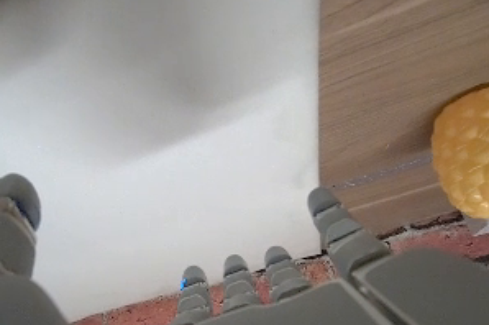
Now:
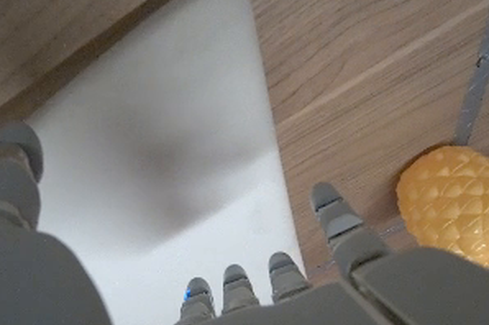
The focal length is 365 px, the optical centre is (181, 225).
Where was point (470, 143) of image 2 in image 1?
out of view
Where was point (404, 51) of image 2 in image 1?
out of view
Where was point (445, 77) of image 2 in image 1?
out of view
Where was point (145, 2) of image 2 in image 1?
out of view
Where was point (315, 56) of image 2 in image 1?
out of view
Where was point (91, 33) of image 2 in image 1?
out of view
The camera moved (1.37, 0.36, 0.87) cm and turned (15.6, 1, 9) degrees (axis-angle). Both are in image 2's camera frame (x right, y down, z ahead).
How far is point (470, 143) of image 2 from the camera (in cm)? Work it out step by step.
Same point in image 1: out of view, so can't triangulate
Depth by eye ~ 34.2 cm
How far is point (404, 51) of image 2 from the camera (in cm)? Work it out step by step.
Same point in image 1: out of view, so can't triangulate
Depth by eye ~ 23.7 cm
